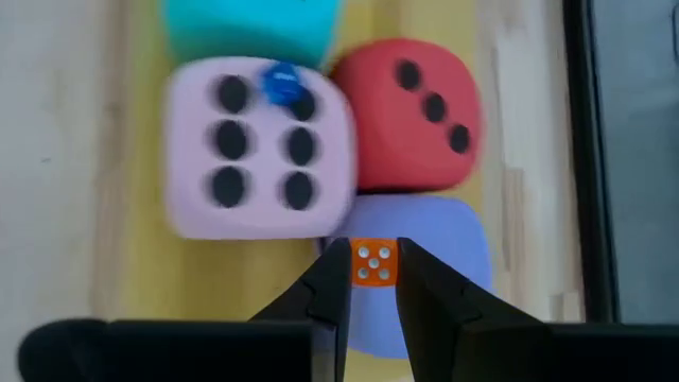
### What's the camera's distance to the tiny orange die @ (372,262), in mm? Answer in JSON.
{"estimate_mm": 102}

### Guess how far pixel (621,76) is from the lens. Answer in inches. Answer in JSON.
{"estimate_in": 16.3}

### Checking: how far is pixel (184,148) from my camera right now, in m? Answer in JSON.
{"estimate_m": 0.137}

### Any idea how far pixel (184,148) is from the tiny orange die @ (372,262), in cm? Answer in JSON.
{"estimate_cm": 8.9}

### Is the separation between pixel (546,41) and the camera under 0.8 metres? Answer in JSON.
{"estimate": true}

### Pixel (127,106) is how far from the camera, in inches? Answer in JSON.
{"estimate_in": 8.0}

